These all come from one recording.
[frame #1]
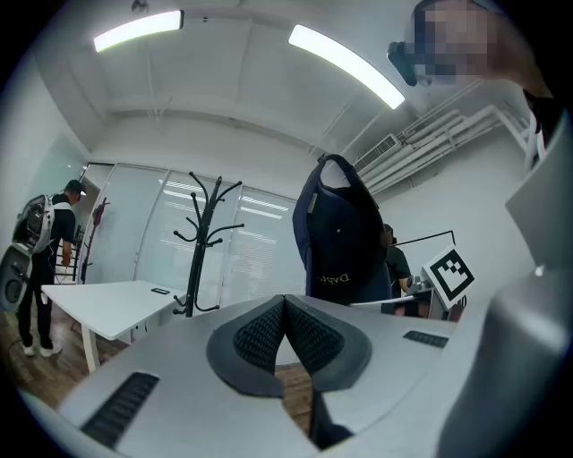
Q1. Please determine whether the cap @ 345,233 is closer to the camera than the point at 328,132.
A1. Yes.

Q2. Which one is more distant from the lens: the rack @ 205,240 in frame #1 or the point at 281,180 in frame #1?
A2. point at 281,180 in frame #1

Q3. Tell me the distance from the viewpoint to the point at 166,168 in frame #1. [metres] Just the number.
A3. 1.29

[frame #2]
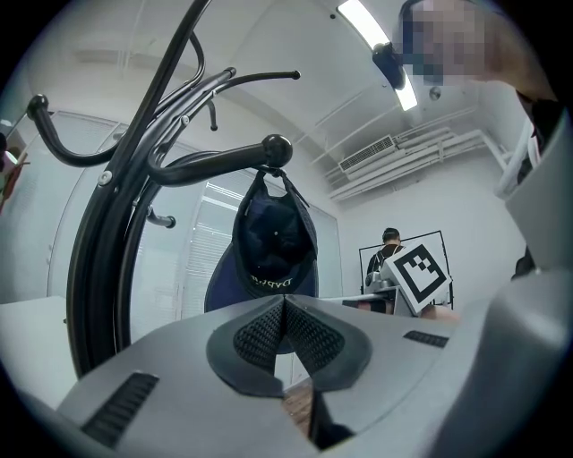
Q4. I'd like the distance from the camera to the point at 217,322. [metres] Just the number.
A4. 0.06

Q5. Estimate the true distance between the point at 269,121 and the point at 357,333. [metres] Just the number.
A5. 2.29

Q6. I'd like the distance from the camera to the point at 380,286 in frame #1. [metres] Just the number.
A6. 0.18

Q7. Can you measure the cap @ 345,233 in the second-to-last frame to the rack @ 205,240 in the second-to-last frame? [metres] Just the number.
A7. 0.54

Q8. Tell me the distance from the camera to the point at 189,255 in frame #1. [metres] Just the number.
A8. 1.25

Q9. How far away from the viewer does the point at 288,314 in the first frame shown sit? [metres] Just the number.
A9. 0.10

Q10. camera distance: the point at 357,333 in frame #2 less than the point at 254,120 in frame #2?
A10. Yes.

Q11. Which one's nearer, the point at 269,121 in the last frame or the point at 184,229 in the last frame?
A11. point at 184,229 in the last frame

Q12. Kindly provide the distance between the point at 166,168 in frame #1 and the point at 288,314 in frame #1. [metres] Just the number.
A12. 2.09

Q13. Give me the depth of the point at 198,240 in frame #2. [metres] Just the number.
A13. 0.87

